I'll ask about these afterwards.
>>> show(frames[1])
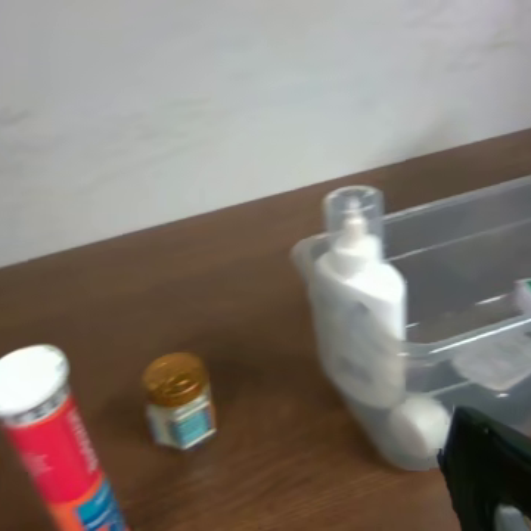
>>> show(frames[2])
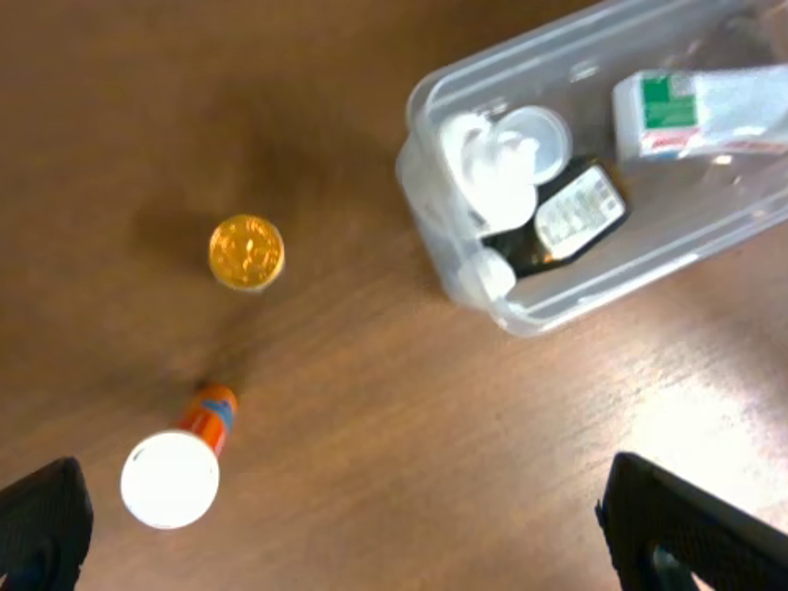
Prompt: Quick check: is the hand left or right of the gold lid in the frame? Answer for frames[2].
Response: right

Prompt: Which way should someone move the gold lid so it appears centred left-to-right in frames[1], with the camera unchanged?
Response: right

